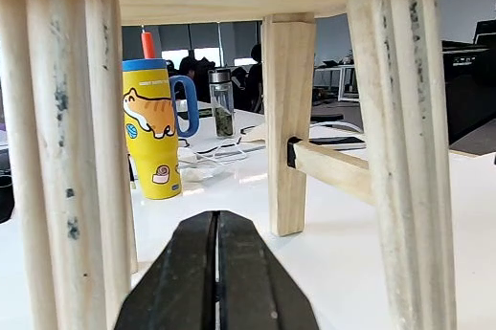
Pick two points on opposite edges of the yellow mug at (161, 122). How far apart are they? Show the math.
Real size: about 20.7 cm
Edges: (157, 58), (166, 197)
Size in the image = sqrt((166 - 157)^2 + (197 - 58)^2) = 139 px
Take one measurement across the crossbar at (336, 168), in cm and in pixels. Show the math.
Real size: about 2.4 cm
Edges: (329, 184), (344, 153)
Size in the image = sqrt((344 - 329)^2 + (184 - 153)^2) = 34 px
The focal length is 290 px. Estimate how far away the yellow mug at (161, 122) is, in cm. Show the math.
Distance = focal length * real size / size in the image = 290 * 20.7 / 139 = 43.2 cm
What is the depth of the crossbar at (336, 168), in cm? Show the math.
Distance = focal length * real size / size in the image = 290 * 2.4 / 34 = 20.5 cm
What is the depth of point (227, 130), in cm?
83.4
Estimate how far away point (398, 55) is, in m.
0.13
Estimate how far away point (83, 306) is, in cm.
11.0
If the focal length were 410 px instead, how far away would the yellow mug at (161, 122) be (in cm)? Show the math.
Distance = focal length * real size / size in the image = 410 * 20.7 / 139 = 61.1 cm
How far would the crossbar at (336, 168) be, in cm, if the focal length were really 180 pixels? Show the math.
Distance = focal length * real size / size in the image = 180 * 2.4 / 34 = 12.7 cm
